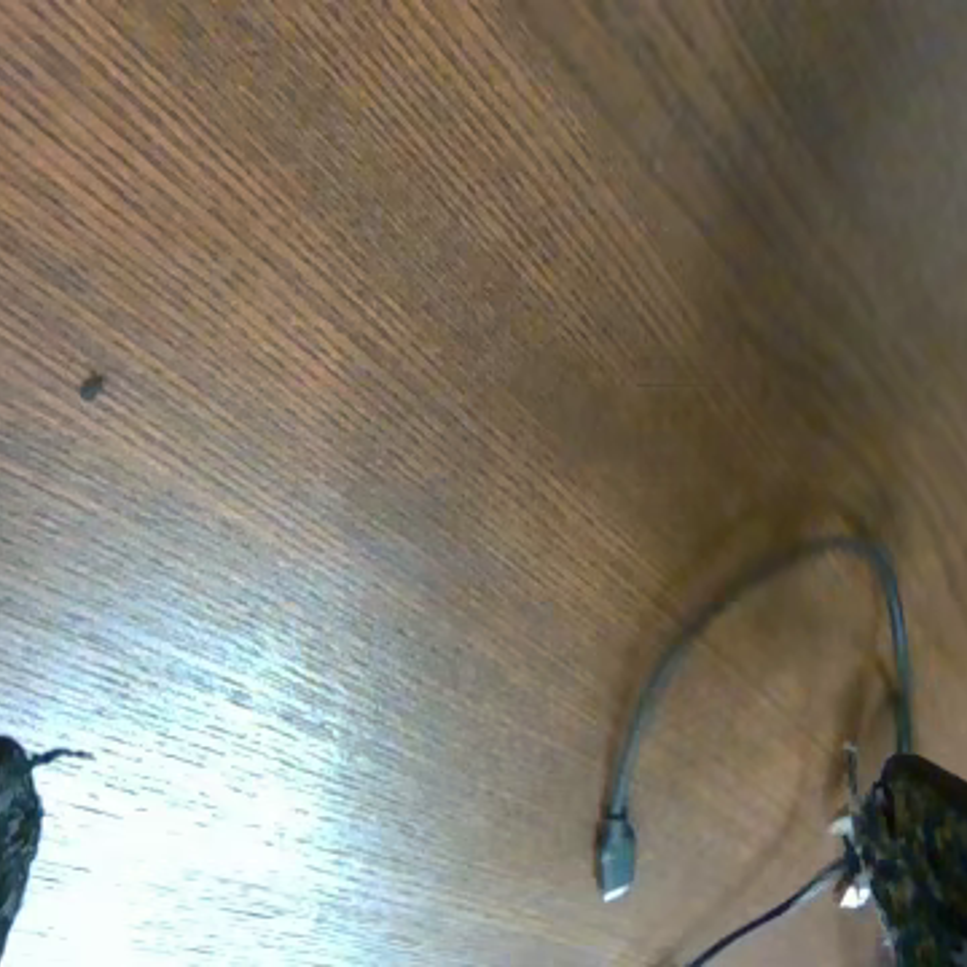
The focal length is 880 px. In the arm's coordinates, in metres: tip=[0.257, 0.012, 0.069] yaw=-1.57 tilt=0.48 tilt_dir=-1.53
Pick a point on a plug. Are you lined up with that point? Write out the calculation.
Plug: pixel (613, 831)
Where the gripper would land: (256, 493)
Error right in the image: about 0.099 m
Error up in the image: about -0.138 m
Image right, in the arm's axes = (cos(yaw), sin(yaw)) = (cos(-1.57), sin(-1.57)) = (0.001, -1.000)
Image up, in the arm's axes = (-sin(yaw), cos(yaw)) = (1.000, 0.001)
Move = error right * image right + error up * image up = 0.099 * (0.001, -1.000) + (-0.138) * (1.000, 0.001) = (-0.138, -0.099) m
Target = tip + move = (0.257, 0.012) + (-0.138, -0.099) = (0.119, -0.087) m
Length of the move = sqrt((-0.138)^2 + (-0.099)^2) = 0.170 m
Lined up (within 0.02 m)? 0.170 >= 0.02, so no
